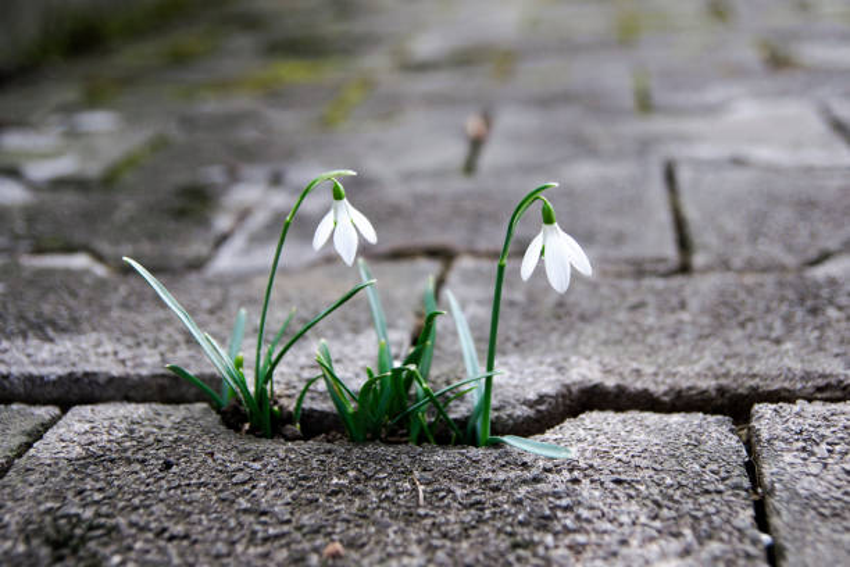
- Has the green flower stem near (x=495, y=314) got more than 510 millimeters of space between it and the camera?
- No
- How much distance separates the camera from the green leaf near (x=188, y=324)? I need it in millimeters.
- 358 millimeters
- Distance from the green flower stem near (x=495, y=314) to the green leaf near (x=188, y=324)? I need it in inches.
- 4.2 inches
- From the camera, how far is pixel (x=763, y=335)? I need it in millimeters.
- 421 millimeters
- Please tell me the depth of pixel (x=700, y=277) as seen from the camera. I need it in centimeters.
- 47.9 centimeters
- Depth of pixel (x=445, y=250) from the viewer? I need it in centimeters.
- 53.2 centimeters
